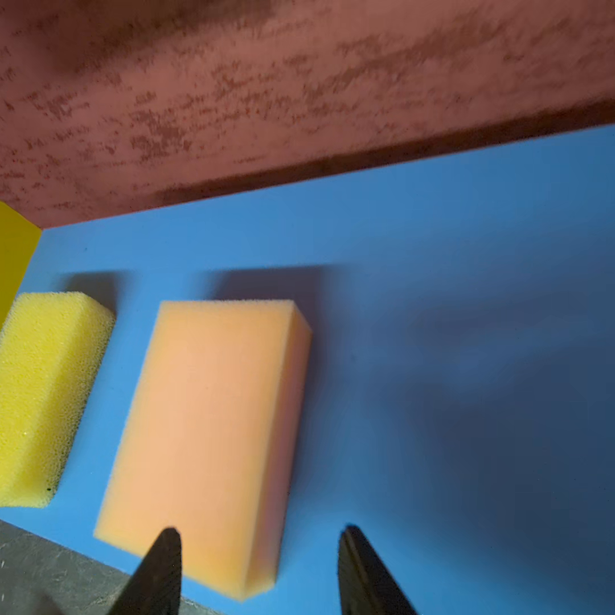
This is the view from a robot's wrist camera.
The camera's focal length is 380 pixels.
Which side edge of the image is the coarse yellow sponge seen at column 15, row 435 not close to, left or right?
right
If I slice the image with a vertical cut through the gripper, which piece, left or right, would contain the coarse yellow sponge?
left
